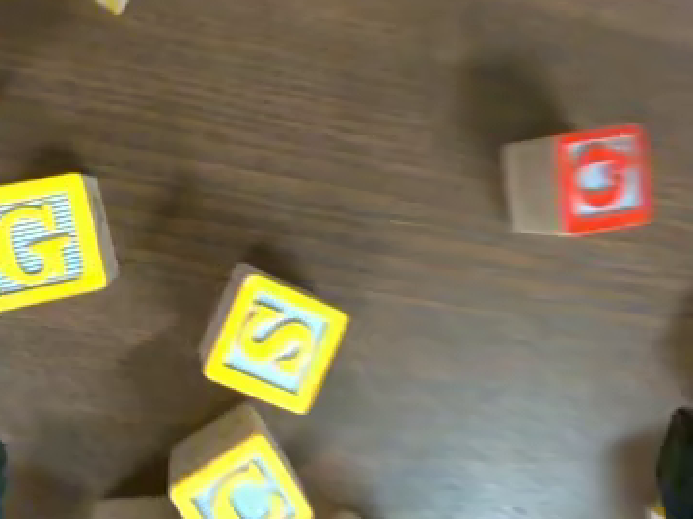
### What's the depth of the spot at pixel (213, 31) in this frame (centimeters)? Return JSON.
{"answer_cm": 18.9}

### Check whether the distance from the camera to the spot at pixel (456, 157) exceeds 11 centimetres. Return JSON.
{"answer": true}

### How much farther than the spot at pixel (116, 382) is the spot at pixel (583, 352) from the camera (centimeters)? Return JSON.
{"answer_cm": 4.0}

### I'm checking: the spot at pixel (634, 454) further than 30 centimetres from the camera? Return JSON.
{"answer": false}

### Distance of the spot at pixel (213, 31) relative to the spot at pixel (456, 157) (centimeters)? Return JSON.
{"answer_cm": 8.9}

### distance from the spot at pixel (634, 454) to the spot at pixel (116, 382) (centimeters)? Return JSON.
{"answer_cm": 18.7}

